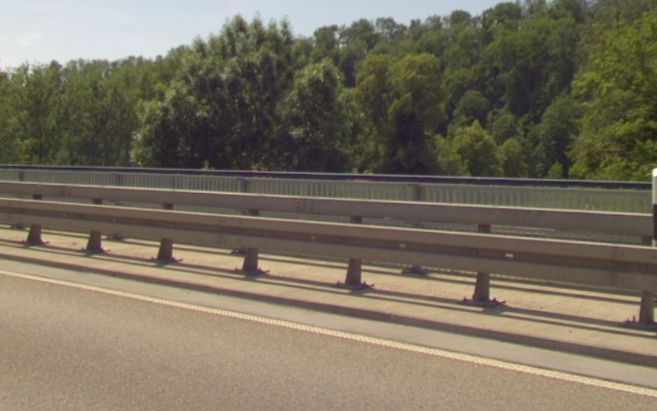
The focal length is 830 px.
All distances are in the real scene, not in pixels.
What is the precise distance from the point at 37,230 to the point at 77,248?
2404 mm

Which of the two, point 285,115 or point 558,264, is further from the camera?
point 285,115

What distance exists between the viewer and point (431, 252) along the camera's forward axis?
23.7ft

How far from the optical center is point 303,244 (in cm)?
798

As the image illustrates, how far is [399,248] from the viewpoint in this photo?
7414 mm

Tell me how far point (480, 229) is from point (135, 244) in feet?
17.0

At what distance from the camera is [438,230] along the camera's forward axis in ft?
28.1

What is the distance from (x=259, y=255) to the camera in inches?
400

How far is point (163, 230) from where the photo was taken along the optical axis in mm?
9140

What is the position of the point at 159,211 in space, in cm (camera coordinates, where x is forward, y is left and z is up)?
(1103, 228, -8)

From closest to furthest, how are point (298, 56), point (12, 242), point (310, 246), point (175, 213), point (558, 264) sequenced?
point (558, 264)
point (310, 246)
point (175, 213)
point (12, 242)
point (298, 56)

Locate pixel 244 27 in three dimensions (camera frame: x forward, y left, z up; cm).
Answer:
(3700, 383, 784)

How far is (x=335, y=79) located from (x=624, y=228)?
28349mm

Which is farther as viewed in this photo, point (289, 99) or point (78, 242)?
point (289, 99)

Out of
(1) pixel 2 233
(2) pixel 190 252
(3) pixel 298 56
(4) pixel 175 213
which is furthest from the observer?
(3) pixel 298 56

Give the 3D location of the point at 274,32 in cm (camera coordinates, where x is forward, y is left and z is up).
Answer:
(3632, 245, 747)

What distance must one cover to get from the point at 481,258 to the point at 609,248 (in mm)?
1015

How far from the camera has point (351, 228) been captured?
9003 mm

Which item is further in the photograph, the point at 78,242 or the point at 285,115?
the point at 285,115

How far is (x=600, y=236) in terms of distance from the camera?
299 inches

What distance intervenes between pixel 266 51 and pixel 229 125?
3.54 m

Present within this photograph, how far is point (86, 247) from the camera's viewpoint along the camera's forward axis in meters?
10.9

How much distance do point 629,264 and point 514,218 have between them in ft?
3.21
